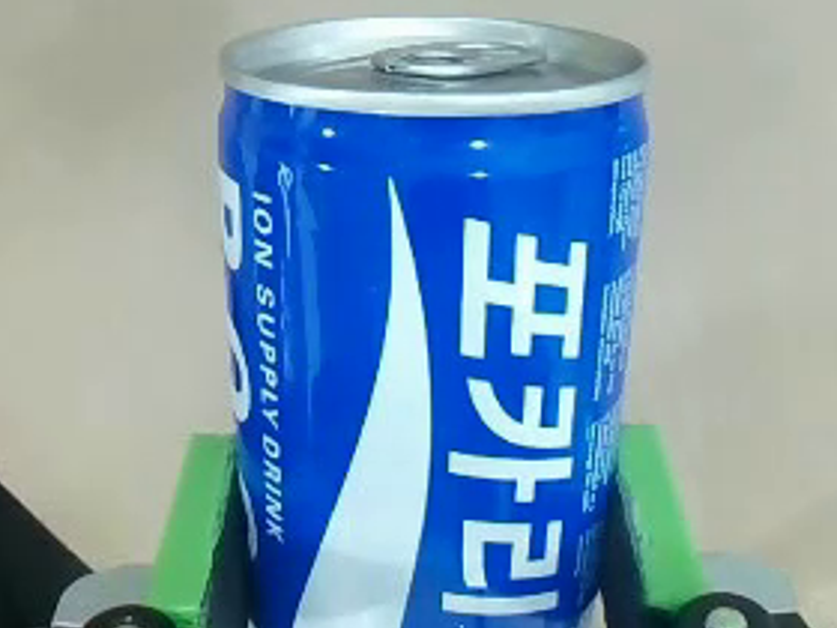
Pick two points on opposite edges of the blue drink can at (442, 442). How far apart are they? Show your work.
Actual size ≈ 4.3 cm
Edges: (240, 442), (614, 442)
Size in the image = 614 - 240 = 374 px
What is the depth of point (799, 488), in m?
0.43
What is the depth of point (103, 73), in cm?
40.8
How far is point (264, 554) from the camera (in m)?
0.13
